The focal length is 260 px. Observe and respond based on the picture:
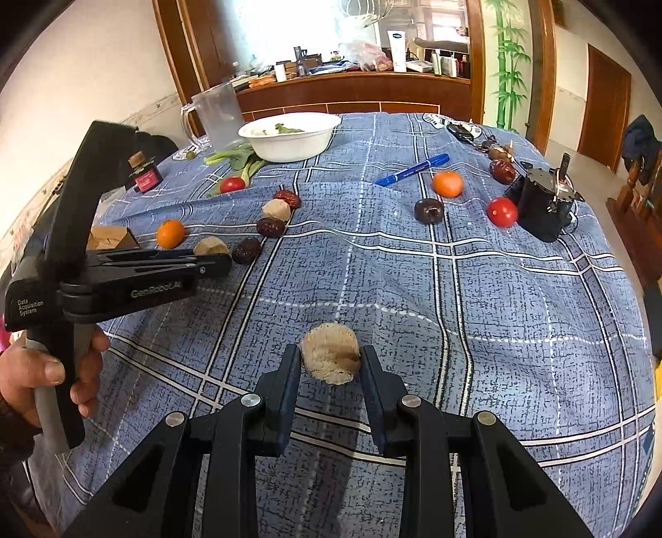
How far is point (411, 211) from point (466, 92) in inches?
28.27

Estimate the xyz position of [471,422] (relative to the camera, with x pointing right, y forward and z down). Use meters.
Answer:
(0.049, 0.066, 0.046)

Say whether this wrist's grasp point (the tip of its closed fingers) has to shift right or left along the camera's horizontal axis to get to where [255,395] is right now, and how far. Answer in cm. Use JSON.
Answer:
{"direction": "left", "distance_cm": 2.6}

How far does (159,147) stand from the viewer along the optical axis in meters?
1.03

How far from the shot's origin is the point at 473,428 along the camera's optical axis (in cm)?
6.2

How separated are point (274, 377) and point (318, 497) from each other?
0.07 metres

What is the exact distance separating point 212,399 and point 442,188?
27.4 centimetres

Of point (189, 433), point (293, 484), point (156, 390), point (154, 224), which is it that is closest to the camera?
point (189, 433)

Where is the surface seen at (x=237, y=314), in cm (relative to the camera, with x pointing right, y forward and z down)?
(-6.7, 18.1, 2.2)

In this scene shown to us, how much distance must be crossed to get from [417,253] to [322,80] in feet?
2.80

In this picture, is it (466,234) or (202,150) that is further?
(202,150)

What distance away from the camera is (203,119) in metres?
0.36

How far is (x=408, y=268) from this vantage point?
7.29 inches

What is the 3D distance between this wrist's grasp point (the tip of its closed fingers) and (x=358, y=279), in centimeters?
6.3

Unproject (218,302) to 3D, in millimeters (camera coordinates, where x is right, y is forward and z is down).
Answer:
(-88, 192, 14)

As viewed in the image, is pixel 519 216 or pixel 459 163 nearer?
pixel 519 216

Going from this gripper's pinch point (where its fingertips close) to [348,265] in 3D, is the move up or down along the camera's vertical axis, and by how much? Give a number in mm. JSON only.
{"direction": "up", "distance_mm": 51}

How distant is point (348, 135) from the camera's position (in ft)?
1.21

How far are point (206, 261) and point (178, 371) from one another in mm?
85

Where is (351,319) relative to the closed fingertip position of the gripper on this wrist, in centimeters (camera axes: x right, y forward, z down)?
(1.4, 2.3, -1.6)

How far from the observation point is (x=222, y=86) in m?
0.31

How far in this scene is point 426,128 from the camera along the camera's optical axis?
36.6cm

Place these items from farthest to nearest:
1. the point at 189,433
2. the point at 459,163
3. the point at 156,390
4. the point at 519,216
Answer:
1. the point at 459,163
2. the point at 519,216
3. the point at 156,390
4. the point at 189,433

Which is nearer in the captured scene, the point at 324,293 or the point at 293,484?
the point at 293,484

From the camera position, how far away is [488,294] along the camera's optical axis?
0.16 m

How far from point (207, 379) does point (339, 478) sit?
106 mm

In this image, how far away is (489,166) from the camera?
26.1 cm
